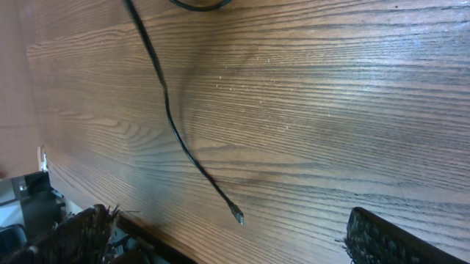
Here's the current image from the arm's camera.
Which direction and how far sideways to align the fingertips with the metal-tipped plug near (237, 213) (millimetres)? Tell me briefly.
Roughly 5mm right.

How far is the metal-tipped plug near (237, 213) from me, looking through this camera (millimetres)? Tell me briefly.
302mm, roughly.

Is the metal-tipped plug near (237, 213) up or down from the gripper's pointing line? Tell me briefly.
Shift down.

